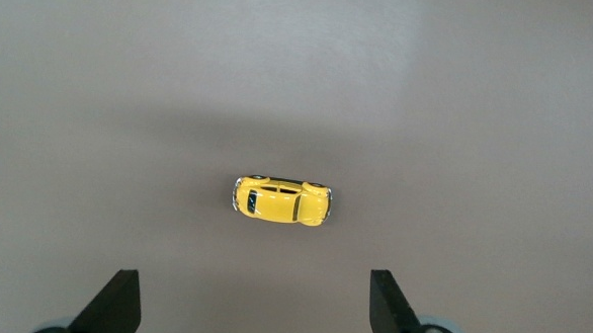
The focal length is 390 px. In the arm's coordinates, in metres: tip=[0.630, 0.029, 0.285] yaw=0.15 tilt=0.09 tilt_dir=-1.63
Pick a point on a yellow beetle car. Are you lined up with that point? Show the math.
Yellow beetle car: pixel (280, 200)
Going straight down, the gripper lands at: (276, 138)
Offset right in the picture ≈ 0.005 m
Offset up in the picture ≈ -0.062 m
Picture right, in the arm's axes = (cos(yaw), sin(yaw)) = (cos(0.15), sin(0.15)) = (0.989, 0.149)
Picture up, in the arm's axes = (-sin(yaw), cos(yaw)) = (-0.149, 0.989)
Move = offset right · picture right + offset up · picture up = 0.005 · (0.989, 0.149) + (-0.062) · (-0.149, 0.989) = (0.014, -0.061) m
Target = tip + move = (0.630, 0.029) + (0.014, -0.061) = (0.644, -0.032) m
Length of the move = √(0.014² + (-0.061)²) = 0.063 m
Lined up (within 0.02 m)? 0.063 ≥ 0.02, so no
